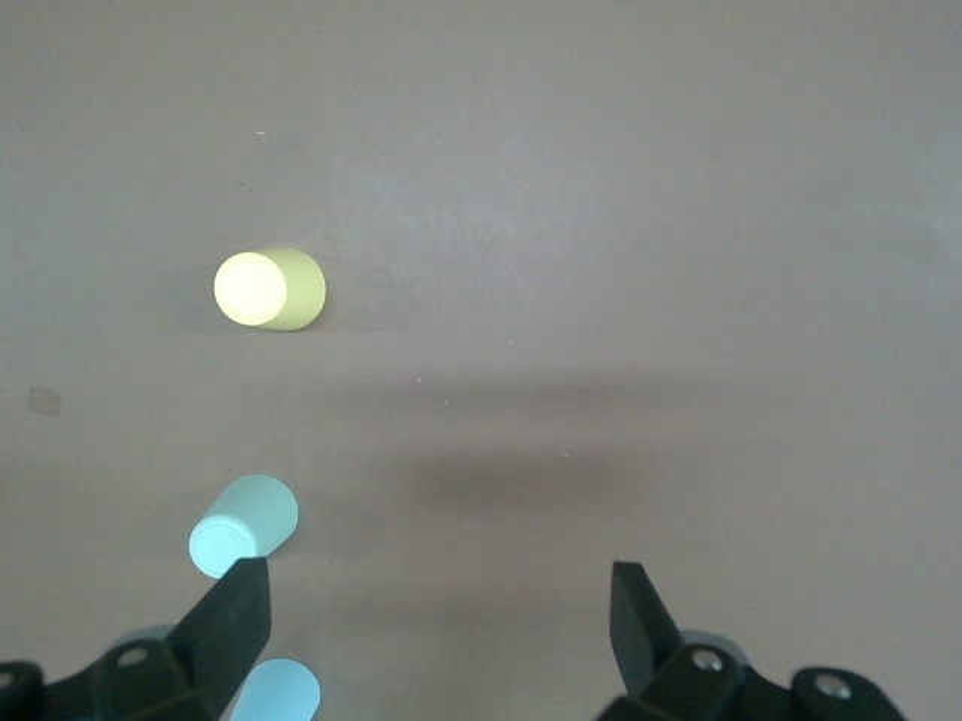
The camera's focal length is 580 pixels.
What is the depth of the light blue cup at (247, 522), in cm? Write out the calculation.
Real span ≈ 9.8 cm
Endpoints: (200, 570), (284, 486)
Apparent span = √((284 − 200)² + (570 − 486)²) = 119 px
Depth = focal length × real span ÷ apparent span = 580 × 9.8 ÷ 119 = 47.8 cm
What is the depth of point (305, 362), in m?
0.540
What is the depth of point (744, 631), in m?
0.574
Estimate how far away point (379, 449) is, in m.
0.550
